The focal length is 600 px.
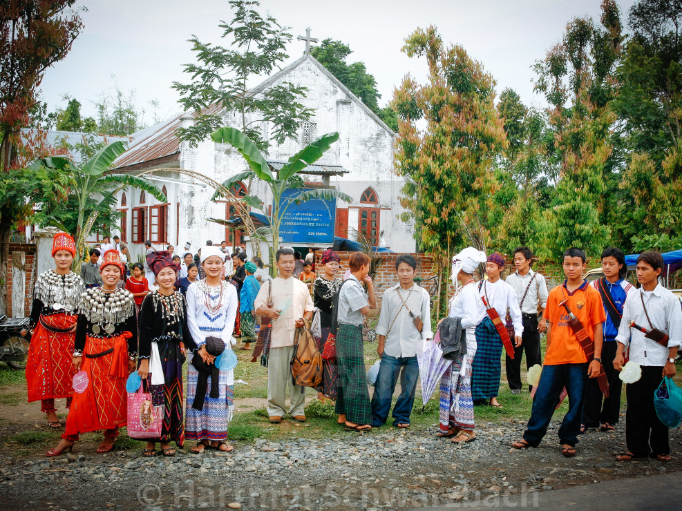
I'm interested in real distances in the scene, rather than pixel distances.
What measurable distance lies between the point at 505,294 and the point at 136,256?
2248cm

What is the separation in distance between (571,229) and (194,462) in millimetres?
11888

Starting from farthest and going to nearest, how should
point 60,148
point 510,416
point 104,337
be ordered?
point 60,148 > point 510,416 > point 104,337

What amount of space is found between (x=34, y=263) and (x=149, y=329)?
31.3 ft

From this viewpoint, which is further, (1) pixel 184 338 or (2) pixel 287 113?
(2) pixel 287 113

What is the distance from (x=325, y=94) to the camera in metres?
25.3

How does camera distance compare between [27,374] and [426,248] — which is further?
[426,248]

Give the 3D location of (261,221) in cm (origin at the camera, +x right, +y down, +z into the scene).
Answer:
(-252, -108, 1900)

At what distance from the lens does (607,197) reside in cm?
1852

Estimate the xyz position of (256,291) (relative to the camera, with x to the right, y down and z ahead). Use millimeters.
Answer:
(-1699, 710, 11989)

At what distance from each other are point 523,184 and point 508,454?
2527cm

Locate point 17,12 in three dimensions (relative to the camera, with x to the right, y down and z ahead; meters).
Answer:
(-5.68, -4.28, 10.51)

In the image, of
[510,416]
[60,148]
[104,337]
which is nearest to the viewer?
[104,337]

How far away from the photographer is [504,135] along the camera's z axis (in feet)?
47.7

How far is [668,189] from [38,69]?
15558 millimetres

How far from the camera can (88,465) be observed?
16.3 ft

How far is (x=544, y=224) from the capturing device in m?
14.9

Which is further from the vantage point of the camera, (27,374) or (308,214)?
(308,214)

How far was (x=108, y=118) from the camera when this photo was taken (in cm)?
4832

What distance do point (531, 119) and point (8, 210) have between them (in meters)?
20.1

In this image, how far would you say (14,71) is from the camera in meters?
10.8

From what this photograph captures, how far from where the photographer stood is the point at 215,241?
23.0 metres

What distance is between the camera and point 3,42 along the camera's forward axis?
10.5m
